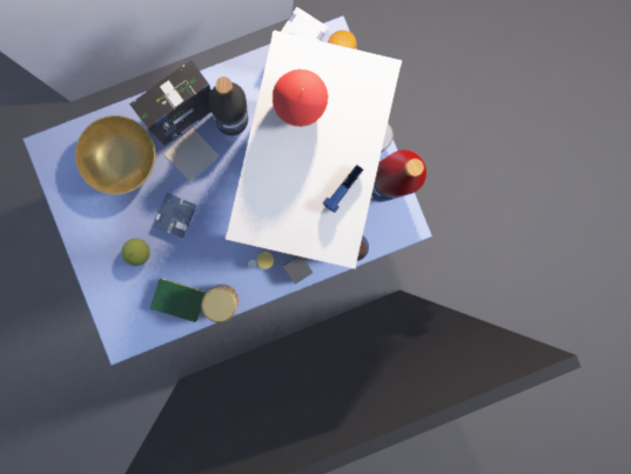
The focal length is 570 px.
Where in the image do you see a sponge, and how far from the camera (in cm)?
[178, 300], 126.9 cm

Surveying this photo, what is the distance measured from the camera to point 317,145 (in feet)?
2.825

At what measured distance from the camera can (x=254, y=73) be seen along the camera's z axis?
1313mm

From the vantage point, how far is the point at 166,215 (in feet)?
4.160

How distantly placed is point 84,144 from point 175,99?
0.919ft

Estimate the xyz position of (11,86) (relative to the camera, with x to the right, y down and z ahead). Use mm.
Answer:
(-1044, -516, 1880)

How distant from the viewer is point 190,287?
128.6 cm

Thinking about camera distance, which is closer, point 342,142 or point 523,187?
point 342,142

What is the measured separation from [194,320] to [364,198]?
58.7 centimetres

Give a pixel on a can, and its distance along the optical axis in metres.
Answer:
(220, 302), 1.196 metres

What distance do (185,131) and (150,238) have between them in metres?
0.259

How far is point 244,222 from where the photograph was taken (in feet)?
2.790

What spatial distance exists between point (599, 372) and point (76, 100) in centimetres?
204.3

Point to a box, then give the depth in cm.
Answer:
(174, 215), 127.0 cm

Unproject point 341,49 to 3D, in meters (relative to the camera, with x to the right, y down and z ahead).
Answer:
(0.039, -0.284, 0.864)

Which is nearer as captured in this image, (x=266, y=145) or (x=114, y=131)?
(x=266, y=145)

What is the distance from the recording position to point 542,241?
6.749ft

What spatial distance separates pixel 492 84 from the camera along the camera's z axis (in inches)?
80.39

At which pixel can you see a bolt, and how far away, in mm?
[342,189], 844 mm

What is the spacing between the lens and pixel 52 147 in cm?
126.8
